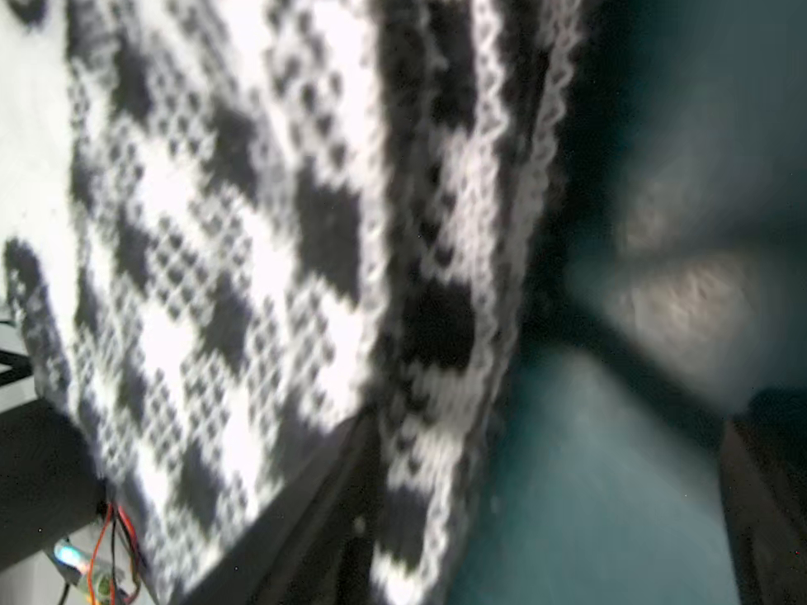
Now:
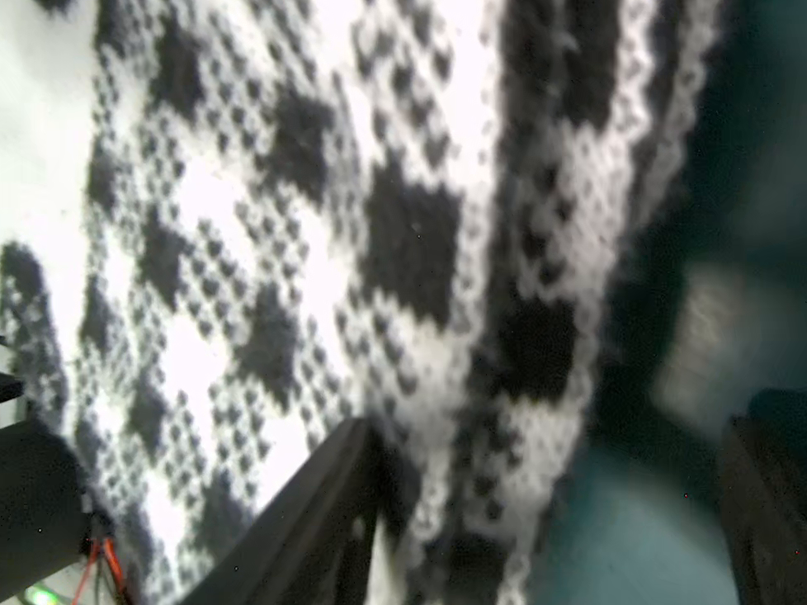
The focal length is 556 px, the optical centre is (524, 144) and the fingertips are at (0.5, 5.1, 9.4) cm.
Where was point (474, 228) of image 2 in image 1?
[372, 220]
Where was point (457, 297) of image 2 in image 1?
[364, 280]
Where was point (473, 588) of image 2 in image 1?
[402, 531]
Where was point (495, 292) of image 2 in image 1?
[396, 274]
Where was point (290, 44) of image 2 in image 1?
[217, 63]
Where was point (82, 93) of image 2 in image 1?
[59, 102]
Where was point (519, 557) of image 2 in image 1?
[439, 502]
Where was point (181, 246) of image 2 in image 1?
[146, 241]
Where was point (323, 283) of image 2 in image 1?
[269, 270]
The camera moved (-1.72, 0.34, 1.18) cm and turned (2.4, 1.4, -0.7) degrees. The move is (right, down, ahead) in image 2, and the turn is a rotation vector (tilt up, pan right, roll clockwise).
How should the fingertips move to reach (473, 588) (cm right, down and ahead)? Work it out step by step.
In image 1: (402, 531)
Lens distortion: small
Corrected for the turn = (402, 531) rotated by (-2.4, -1.4, 0.7) degrees = (379, 567)
Shift in x = 379 − 473 = -94 px
Pixels from centre = 379 − 524 = -145 px
Depth = (focal length × move right − pixels from centre × move ahead) ÷ shift = (556 × (-1.72) − (-145) × 1.18) ÷ (-94) = (-956.32 − (-171.1)) ÷ (-94) = -785.22 ÷ (-94) = 8.4 cm
Right of the camera ≈ -0.8 cm
Down from the camera ≈ 6.2 cm
From the fingertips = (right, down, depth) − fingertips = (-0.8, 6.2, 8.4) − (0.5, 5.1, 9.4) = (-1.3, 1.1, -1.0) cm
Would the fingertips close on that exact spot? yes
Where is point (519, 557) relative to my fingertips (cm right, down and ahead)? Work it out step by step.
In image 1: (439, 502)
Lens distortion: small
Corrected for the turn = (439, 502) rotated by (-2.4, -1.4, 0.7) degrees = (418, 536)
Shift in x = 418 − 519 = -101 px
Pixels from centre = 418 − 524 = -106 px
Depth = (focal length × move right − pixels from centre × move ahead) ÷ shift = (556 × (-1.72) − (-106) × 1.18) ÷ (-101) = (-956.32 − (-125.08)) ÷ (-101) = -831.24 ÷ (-101) = 8.2 cm
Right of the camera ≈ -0.1 cm
Down from the camera ≈ 5.7 cm
From the fingertips = (right, down, depth) − fingertips = (-0.1, 5.7, 8.2) − (0.5, 5.1, 9.4) = (-0.6, 0.6, -1.2) cm
Would the fingertips close on that exact spot? yes
